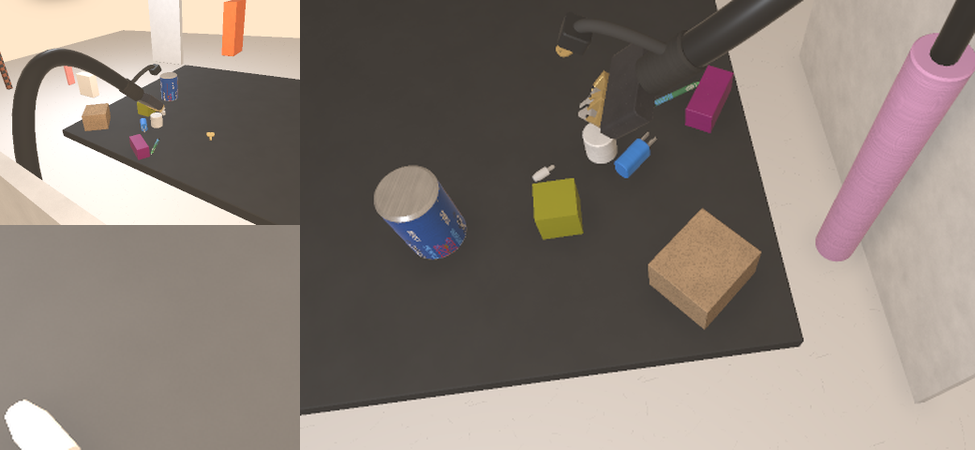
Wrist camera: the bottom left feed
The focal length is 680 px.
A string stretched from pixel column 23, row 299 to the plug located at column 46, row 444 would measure 5.7 centimeters.
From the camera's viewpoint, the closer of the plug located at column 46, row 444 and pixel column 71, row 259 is the plug located at column 46, row 444.
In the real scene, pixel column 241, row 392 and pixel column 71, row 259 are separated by 7.5 centimeters, point to point.
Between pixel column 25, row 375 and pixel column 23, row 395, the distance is 0.7 centimeters.
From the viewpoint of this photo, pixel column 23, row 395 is 21.7 centimeters away.
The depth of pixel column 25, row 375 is 22.0 centimeters.
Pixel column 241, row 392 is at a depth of 21.0 centimeters.
